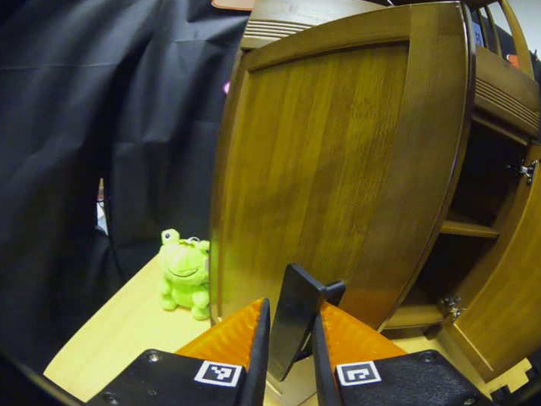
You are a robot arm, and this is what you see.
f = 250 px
**Question:** Which is the more distant of the surface at (246, 10) and the surface at (471, 199)?
**Answer:** surface at (246, 10)

**Question:** Tell me how far it is between the surface at (471, 199) and the surface at (135, 116). I need it in m. Round it. Leave out the unit.
**Answer:** 0.85

**Question:** Camera-to-surface at (227, 361) range? I need it in m. Round it. Leave out the unit.
**Answer:** 0.07

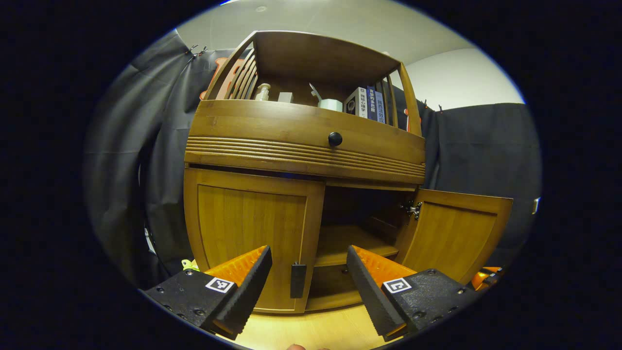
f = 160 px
**Question:** Which is the more distant of the surface at (440, 183) and the surface at (363, 169)?
**Answer:** surface at (440, 183)

**Question:** Tell me how far it is between the surface at (296, 61) and the surface at (284, 59). I need it in m. Round it. Leave out the unit.
**Answer:** 0.05

**Question:** Camera-to-surface at (428, 156) range? I need it in m. Round it. Leave out the unit.
**Answer:** 0.79

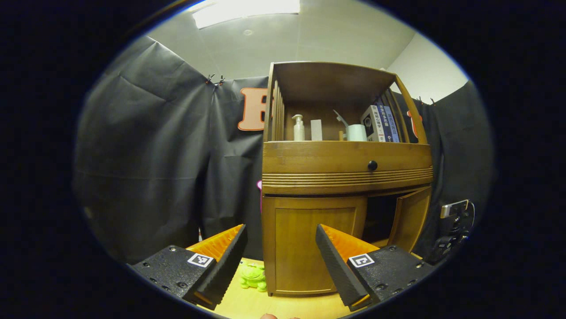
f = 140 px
**Question:** Which is the more distant of the drawer knob seen at (372, 165) and the surface at (200, 106)?
**Answer:** surface at (200, 106)

**Question:** Tell me how far it is between the pump bottle seen at (299, 127) and the white roll seen at (356, 132). I need it in m. Round it. Leave out the unit.
**Answer:** 0.24

**Question:** Camera-to-wooden shoe cabinet seen at (345, 155) range? I need it in m. Round it. Leave out the unit.
**Answer:** 0.30

